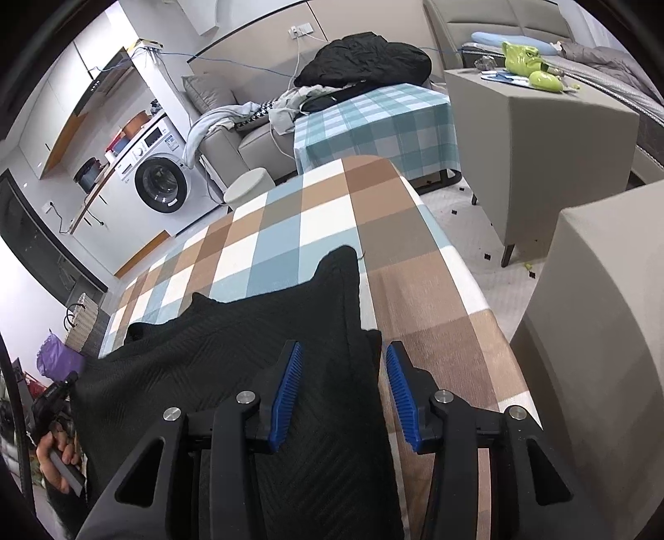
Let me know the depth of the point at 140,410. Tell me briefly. 19.9 cm or so.
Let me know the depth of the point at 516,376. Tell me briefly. 12.5 cm or so.
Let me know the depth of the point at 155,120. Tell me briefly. 106.6 cm or so.
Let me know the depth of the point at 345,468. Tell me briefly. 11.5 cm or so.
